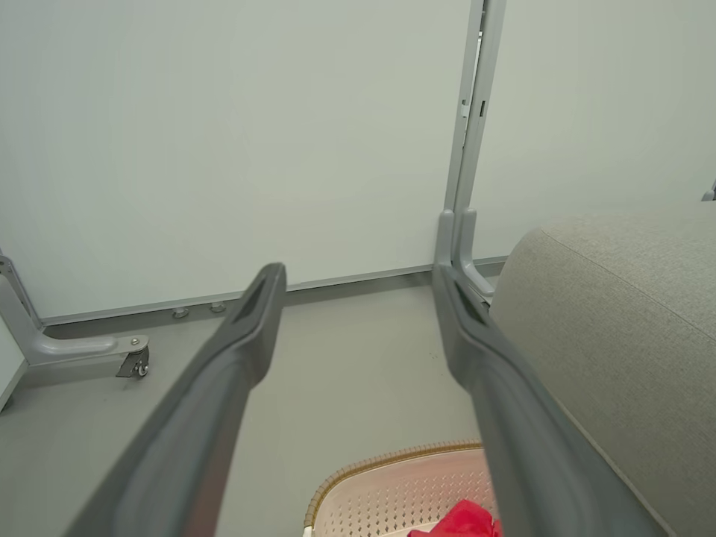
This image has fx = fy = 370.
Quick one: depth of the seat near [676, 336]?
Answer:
About 41.7 centimetres from the camera.
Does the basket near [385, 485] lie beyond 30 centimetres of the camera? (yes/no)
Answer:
Yes
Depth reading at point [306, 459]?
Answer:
Close to 61.3 centimetres.
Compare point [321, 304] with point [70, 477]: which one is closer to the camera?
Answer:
I'd say point [70, 477].
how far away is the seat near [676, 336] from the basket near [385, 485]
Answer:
My estimate is 38.5 centimetres.
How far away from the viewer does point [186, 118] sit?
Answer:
Point [186, 118] sits about 66.5 centimetres away.
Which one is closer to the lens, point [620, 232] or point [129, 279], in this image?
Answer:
Point [620, 232] is the nearer one.
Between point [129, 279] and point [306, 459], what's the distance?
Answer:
Looks like 53.5 centimetres.
